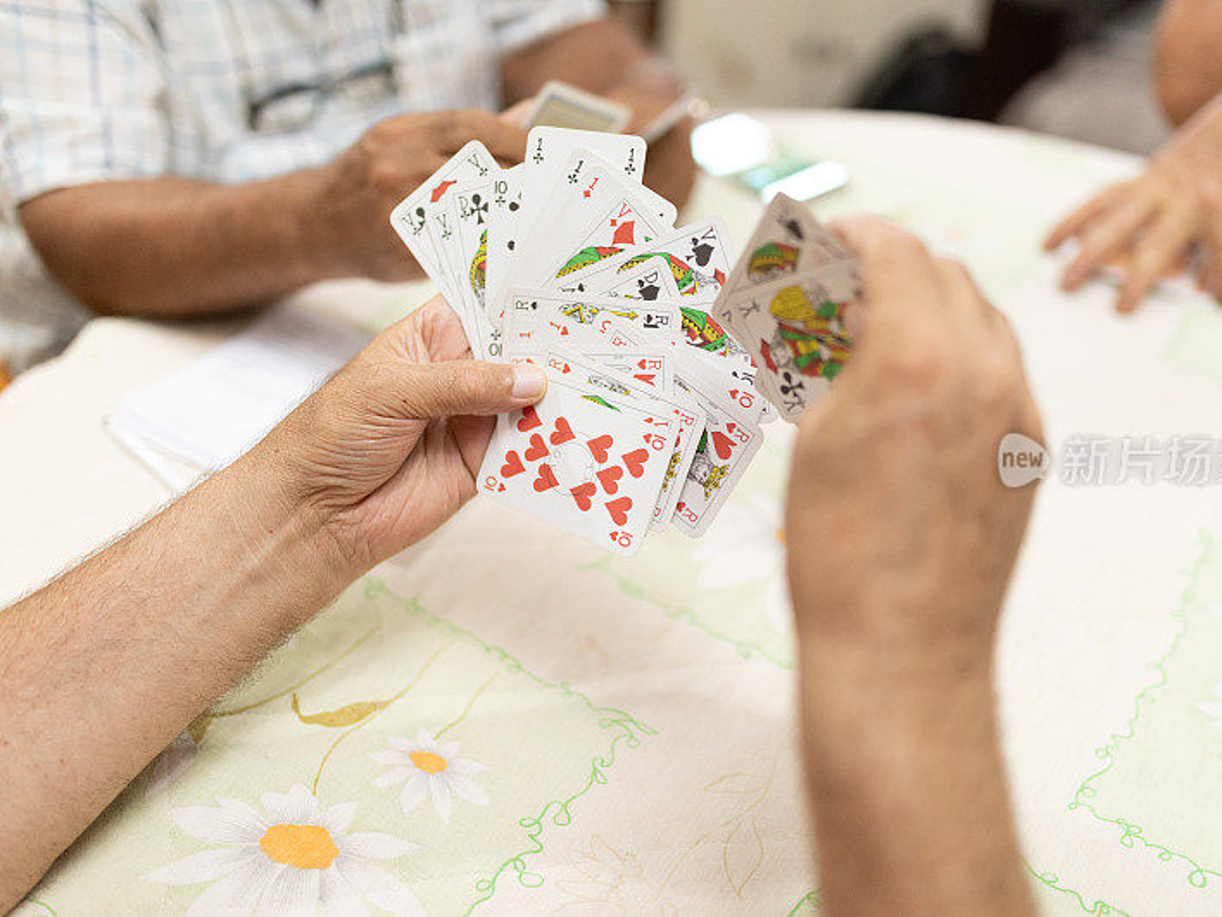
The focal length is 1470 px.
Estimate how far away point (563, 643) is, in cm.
68.7
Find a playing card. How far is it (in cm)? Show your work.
Location: (580, 460)
Endpoints: (497, 422), (656, 494)
Span in the image = √((656 - 497)² + (494 - 422)²) = 175 px
Physical span ≈ 7.7 cm
Depth = focal length × physical span / span in the image = 1470 × 7.7 / 175 = 64.7 cm
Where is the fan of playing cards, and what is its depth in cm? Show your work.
Location: (627, 328)
Endpoints: (437, 173), (762, 439)
Span in the image = √((762 - 437)² + (439 - 173)²) = 420 px
Physical span ≈ 18.3 cm
Depth = focal length × physical span / span in the image = 1470 × 18.3 / 420 = 64.0 cm
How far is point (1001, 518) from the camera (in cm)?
51.3
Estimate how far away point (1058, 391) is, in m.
0.852
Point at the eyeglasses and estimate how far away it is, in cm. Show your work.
Location: (318, 95)
Endpoints: (245, 120), (394, 75)
Span in the image = √((394 - 245)² + (120 - 75)²) = 156 px
Physical span ≈ 10.1 cm
Depth = focal length × physical span / span in the image = 1470 × 10.1 / 156 = 95.2 cm
